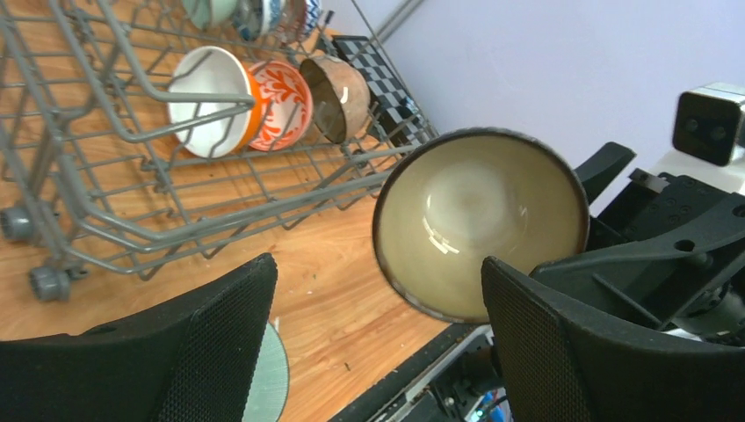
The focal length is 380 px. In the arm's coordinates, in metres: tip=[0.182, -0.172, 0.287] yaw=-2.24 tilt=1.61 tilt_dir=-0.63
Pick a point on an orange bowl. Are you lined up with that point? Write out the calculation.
Orange bowl: at (283, 87)
Where the gripper would land if lowered vertically: (152, 412)
Gap right in the image: about -0.018 m, after correcting for the viewing angle (in raw pixels, the point is right of the landing spot)
Gap up in the image: about 0.362 m
Image right, in the arm's axes = (cos(yaw), sin(yaw)) = (cos(-2.24), sin(-2.24)) = (-0.620, -0.784)
Image up, in the arm's axes = (-sin(yaw), cos(yaw)) = (0.784, -0.620)
Move = gap right * image right + gap up * image up = -0.018 * (-0.620, -0.784) + 0.362 * (0.784, -0.620) = (0.295, -0.210) m
Goal = tip + move = (0.182, -0.172) + (0.295, -0.210) = (0.477, -0.382) m
Length of the move = sqrt(0.295^2 + (-0.210)^2) = 0.362 m
Lined up (within 0.02 m)? 0.362 >= 0.02, so no
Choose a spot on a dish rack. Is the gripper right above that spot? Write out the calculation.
Dish rack: at (127, 206)
Where the gripper would land if lowered vertically: (152, 412)
Gap right in the image: about -0.095 m
Gap up in the image: about 0.167 m
Image right, in the arm's axes = (cos(yaw), sin(yaw)) = (cos(-2.24), sin(-2.24)) = (-0.620, -0.784)
Image up, in the arm's axes = (-sin(yaw), cos(yaw)) = (0.784, -0.620)
Move = gap right * image right + gap up * image up = -0.095 * (-0.620, -0.784) + 0.167 * (0.784, -0.620) = (0.190, -0.029) m
Goal = tip + move = (0.182, -0.172) + (0.190, -0.029) = (0.372, -0.201) m
Length of the move = sqrt(0.190^2 + (-0.029)^2) = 0.192 m
Lined up (within 0.02 m)? 0.192 >= 0.02, so no
